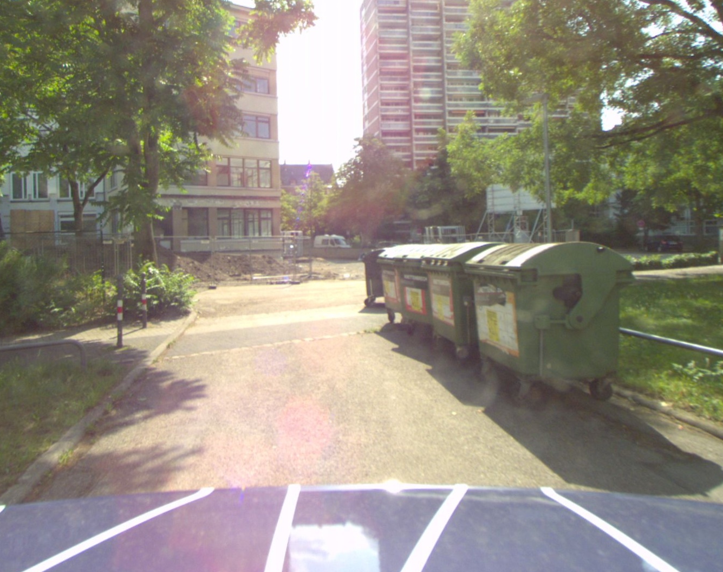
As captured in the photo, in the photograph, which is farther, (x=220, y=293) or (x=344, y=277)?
(x=344, y=277)

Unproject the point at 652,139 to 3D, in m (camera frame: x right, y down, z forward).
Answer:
(8.45, -4.39, 15.58)

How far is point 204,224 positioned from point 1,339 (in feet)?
107

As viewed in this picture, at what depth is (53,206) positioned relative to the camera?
3694 centimetres

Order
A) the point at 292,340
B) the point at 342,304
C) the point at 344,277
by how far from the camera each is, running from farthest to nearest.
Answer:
1. the point at 344,277
2. the point at 342,304
3. the point at 292,340

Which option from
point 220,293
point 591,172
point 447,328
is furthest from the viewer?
point 220,293

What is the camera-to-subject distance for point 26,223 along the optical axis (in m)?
36.6

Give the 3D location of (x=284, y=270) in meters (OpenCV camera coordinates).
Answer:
(-4.43, -0.89, 27.17)

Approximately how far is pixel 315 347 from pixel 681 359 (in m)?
5.84

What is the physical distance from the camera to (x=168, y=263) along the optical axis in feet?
69.9

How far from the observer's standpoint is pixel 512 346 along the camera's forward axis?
4873 millimetres

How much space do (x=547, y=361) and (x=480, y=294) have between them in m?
1.18

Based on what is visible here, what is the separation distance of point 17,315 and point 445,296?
7.24 meters

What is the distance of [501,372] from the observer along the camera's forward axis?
498 centimetres

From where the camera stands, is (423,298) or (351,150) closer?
(423,298)

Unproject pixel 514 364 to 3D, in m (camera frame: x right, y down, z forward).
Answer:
(1.39, 0.72, 4.98)

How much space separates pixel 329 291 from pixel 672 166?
12.0 meters

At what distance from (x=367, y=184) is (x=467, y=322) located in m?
46.8

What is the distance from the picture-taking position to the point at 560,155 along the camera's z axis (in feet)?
51.7

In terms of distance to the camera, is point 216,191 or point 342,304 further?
point 216,191

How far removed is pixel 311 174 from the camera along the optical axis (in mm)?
58850

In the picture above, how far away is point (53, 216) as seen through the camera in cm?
3697

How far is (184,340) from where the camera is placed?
28.1ft
